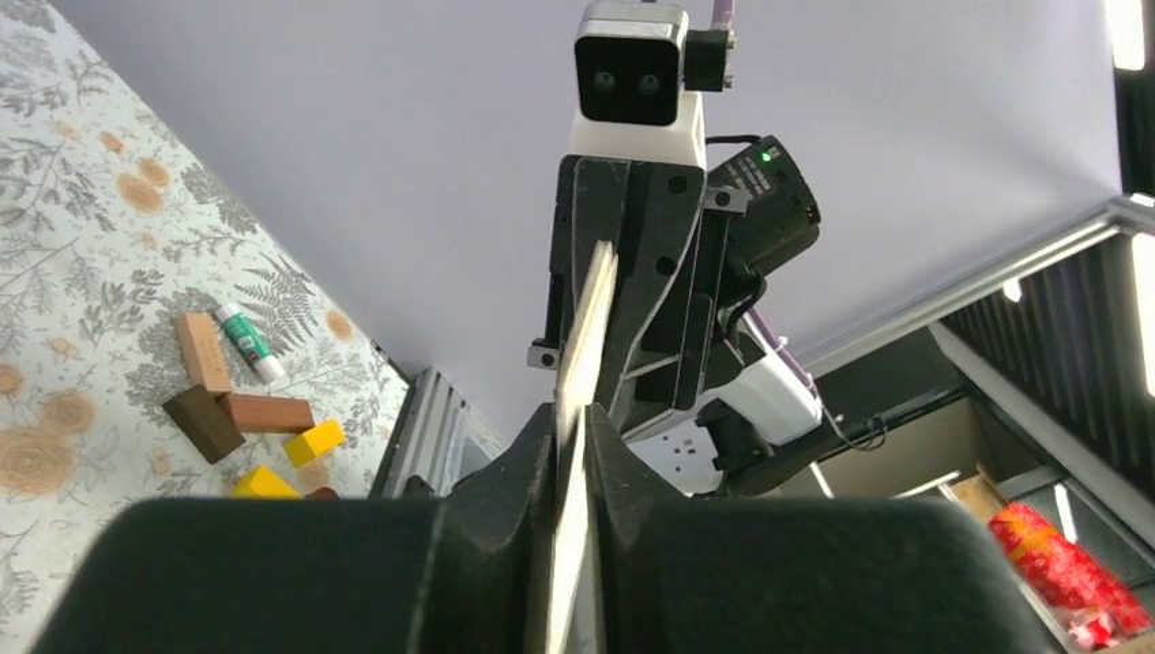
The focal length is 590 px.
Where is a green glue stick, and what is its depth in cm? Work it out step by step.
Location: (239, 327)
Edge pixels: (222, 306), (275, 379)
Size in pixels = √((275 − 222)² + (379 − 306)²) = 90 px
Physical size ≈ 8.7 cm
Depth = focal length × physical size / size in pixels = 590 × 8.7 / 90 = 57.0 cm
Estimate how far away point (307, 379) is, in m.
0.607
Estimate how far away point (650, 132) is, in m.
0.249
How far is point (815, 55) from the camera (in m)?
0.668
